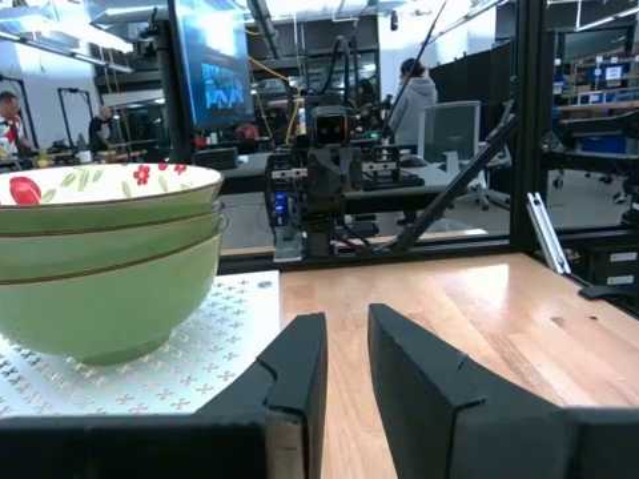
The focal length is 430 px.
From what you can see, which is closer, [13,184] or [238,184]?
[13,184]

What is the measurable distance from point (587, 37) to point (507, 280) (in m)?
6.584

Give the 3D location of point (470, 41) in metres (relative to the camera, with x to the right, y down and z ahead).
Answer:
(1.889, -2.481, 5.485)

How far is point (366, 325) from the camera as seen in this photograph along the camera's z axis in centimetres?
55.4

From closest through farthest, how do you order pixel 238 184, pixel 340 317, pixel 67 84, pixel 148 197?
pixel 148 197, pixel 340 317, pixel 238 184, pixel 67 84

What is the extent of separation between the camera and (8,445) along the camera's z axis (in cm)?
3.5

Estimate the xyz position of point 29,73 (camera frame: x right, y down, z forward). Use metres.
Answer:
(-3.462, -1.982, 4.969)

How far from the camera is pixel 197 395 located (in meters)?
0.167

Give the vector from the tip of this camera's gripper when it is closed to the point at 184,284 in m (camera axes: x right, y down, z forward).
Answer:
(-0.062, -0.001, 0.069)

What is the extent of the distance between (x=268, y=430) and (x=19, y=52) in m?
6.402

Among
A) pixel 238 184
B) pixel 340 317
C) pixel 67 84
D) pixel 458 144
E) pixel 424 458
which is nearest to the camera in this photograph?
pixel 424 458

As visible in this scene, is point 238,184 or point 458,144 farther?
point 458,144

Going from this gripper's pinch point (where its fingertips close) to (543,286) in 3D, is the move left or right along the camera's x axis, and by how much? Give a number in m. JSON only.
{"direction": "right", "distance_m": 0.317}

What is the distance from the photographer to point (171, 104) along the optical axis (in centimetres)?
108.9

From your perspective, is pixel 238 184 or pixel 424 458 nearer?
pixel 424 458

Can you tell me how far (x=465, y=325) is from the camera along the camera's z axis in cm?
53.8

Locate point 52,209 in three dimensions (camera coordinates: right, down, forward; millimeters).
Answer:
(-92, -10, 144)

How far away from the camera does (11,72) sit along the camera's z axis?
4.875m

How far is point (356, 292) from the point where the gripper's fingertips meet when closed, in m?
0.556

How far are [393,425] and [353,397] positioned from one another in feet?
1.134

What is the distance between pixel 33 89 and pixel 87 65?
73.8 cm

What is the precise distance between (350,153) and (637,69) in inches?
260.99

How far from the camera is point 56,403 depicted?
0.548 ft

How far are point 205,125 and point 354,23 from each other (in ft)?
16.633

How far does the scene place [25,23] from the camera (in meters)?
4.896

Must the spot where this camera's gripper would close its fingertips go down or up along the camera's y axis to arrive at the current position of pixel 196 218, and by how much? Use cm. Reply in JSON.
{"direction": "up", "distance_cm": 2.9}

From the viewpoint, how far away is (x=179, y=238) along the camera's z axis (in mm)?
170
